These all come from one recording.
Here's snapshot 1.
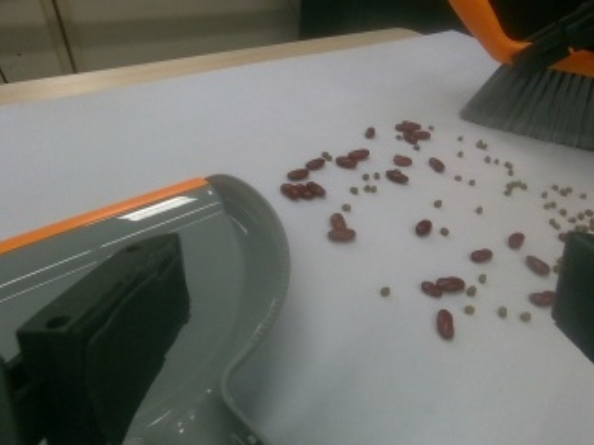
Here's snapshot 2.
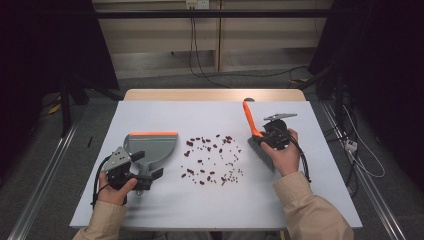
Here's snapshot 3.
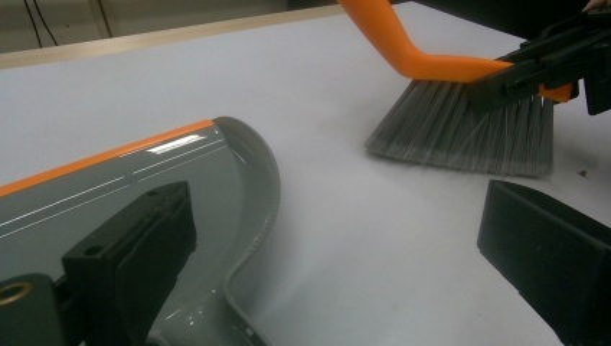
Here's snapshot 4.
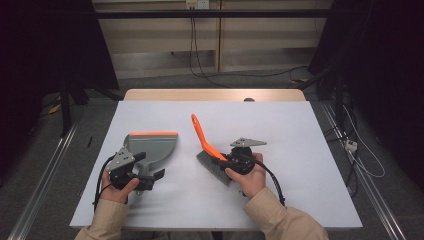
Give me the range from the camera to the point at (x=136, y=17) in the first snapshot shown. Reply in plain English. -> The range from the camera to the point at (x=136, y=17) in the first snapshot shown is 53.0 inches.
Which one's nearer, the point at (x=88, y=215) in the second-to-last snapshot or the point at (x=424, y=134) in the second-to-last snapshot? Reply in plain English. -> In the comparison between the point at (x=88, y=215) in the second-to-last snapshot and the point at (x=424, y=134) in the second-to-last snapshot, the closer to the camera is the point at (x=88, y=215) in the second-to-last snapshot.
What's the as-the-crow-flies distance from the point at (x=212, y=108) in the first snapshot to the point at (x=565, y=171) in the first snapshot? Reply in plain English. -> A string stretched from the point at (x=212, y=108) in the first snapshot to the point at (x=565, y=171) in the first snapshot would measure 11.9 inches.
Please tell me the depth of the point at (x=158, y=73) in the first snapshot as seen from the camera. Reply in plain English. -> The distance between the lens and the point at (x=158, y=73) in the first snapshot is 17.8 inches.
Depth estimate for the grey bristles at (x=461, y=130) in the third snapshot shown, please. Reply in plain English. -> In camera coordinates, the grey bristles at (x=461, y=130) in the third snapshot shown has a depth of 8.9 inches.
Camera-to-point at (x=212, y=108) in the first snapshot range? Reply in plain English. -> Along the camera's viewing axis, the point at (x=212, y=108) in the first snapshot is 14.0 inches out.
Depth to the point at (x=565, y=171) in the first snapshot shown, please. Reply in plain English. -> The range from the camera to the point at (x=565, y=171) in the first snapshot shown is 12.3 inches.
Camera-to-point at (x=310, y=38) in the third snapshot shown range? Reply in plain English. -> The depth of the point at (x=310, y=38) in the third snapshot shown is 16.5 inches.
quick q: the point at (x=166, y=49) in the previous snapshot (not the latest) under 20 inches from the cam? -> yes
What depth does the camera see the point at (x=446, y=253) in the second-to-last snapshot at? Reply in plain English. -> Along the camera's viewing axis, the point at (x=446, y=253) in the second-to-last snapshot is 7.2 inches out.
